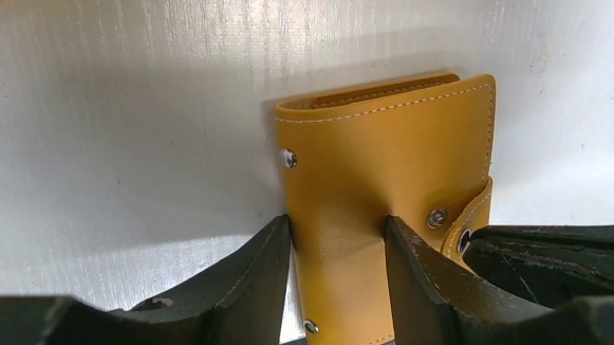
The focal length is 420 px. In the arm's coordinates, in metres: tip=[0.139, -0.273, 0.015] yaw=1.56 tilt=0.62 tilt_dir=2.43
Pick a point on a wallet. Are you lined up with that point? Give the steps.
Wallet: pixel (399, 148)
Where the gripper would land if lowered straight down: (336, 224)
Error right in the image: about 0.020 m
Error up in the image: about 0.029 m
Image right, in the arm's axes = (cos(yaw), sin(yaw)) = (cos(1.56), sin(1.56)) = (0.011, 1.000)
Image up, in the arm's axes = (-sin(yaw), cos(yaw)) = (-1.000, 0.011)
Move = error right * image right + error up * image up = 0.020 * (0.011, 1.000) + 0.029 * (-1.000, 0.011) = (-0.029, 0.020) m
Target = tip + move = (0.139, -0.273) + (-0.029, 0.020) = (0.110, -0.253) m
Distance to move = sqrt((-0.029)^2 + 0.020^2) = 0.035 m
Lined up (within 0.02 m)? 0.035 >= 0.02, so no
